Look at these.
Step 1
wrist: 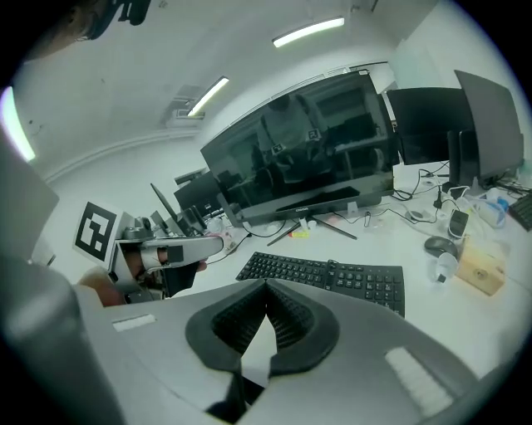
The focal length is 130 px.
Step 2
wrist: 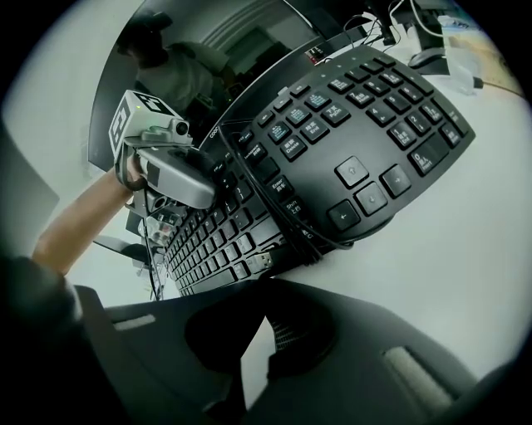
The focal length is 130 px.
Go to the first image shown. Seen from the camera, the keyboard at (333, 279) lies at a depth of 249mm.
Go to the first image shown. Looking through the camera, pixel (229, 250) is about 575mm away.
